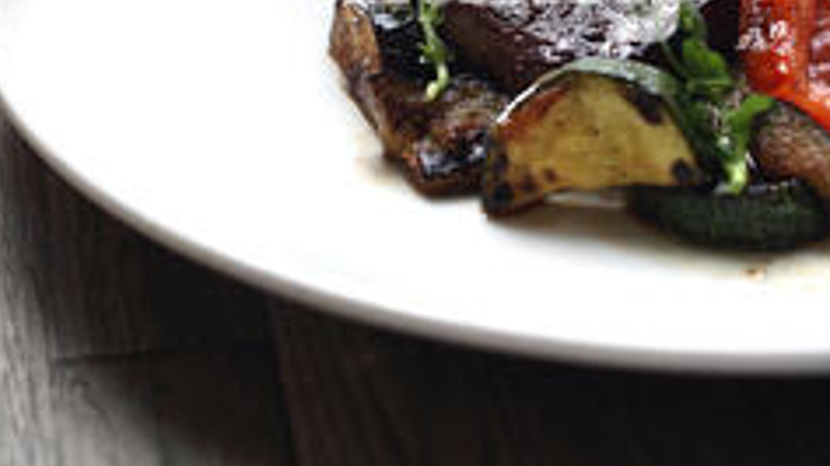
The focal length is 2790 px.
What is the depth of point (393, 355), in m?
0.516
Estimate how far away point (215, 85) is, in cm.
57.3
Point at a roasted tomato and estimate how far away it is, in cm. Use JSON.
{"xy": [824, 43], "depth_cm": 55.7}
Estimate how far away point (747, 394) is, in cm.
50.4
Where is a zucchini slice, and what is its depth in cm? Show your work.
Location: (586, 138)
Edge pixels: (488, 162), (674, 117)
Apparent size = √((674 − 488)² + (162 − 117)²) = 191 px
Actual size ≈ 3.6 cm
Depth = focal length × actual size / apparent size = 2790 × 3.6 / 191 = 52.6 cm
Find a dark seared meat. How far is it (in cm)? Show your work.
Location: (572, 8)
Edge pixels: (446, 12), (737, 1)
Apparent size = √((737 − 446)² + (12 − 1)²) = 291 px
Actual size ≈ 5.8 cm
Depth = focal length × actual size / apparent size = 2790 × 5.8 / 291 = 55.6 cm
